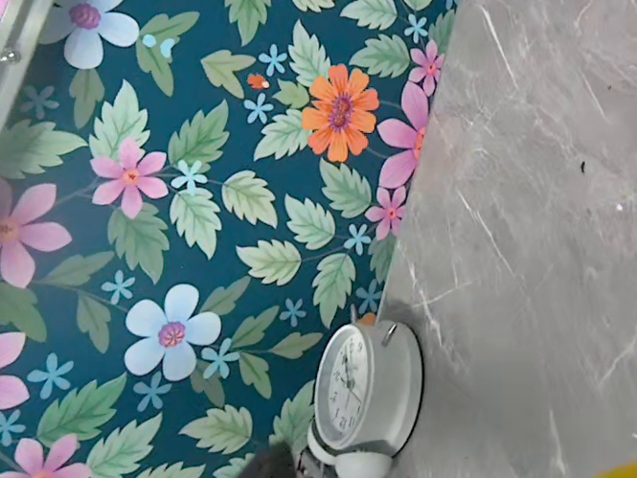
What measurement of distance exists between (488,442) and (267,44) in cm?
44.0

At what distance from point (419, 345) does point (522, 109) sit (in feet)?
0.764

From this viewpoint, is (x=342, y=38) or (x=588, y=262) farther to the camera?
(x=342, y=38)

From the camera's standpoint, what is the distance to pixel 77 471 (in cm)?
72.3

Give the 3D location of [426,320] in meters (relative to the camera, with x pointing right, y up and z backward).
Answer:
(0.108, -0.071, -0.635)

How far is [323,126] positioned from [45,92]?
0.268m

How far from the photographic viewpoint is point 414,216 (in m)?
0.691

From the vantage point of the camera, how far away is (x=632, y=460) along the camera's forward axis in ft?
1.320

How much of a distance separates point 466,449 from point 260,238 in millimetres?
314

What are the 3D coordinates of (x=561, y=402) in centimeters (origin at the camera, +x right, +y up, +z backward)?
(17.5, -11.0, -46.2)

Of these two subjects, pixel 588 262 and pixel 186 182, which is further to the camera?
pixel 186 182

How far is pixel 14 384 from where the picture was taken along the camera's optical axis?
691mm

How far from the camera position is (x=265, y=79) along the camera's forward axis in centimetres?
72.4

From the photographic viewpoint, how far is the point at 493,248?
0.561 m

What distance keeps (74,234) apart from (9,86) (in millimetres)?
142

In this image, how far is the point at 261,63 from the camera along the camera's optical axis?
72.0 centimetres

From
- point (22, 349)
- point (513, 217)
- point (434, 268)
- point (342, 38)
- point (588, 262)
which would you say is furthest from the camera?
point (342, 38)

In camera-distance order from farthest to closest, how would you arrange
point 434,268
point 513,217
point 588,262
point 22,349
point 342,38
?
point 342,38, point 22,349, point 434,268, point 513,217, point 588,262

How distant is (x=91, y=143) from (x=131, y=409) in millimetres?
245

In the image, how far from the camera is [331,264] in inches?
30.92

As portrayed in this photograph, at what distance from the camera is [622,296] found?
1.393ft

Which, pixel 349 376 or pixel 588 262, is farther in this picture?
pixel 349 376

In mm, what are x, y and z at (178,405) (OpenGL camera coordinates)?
(-127, -148, -748)
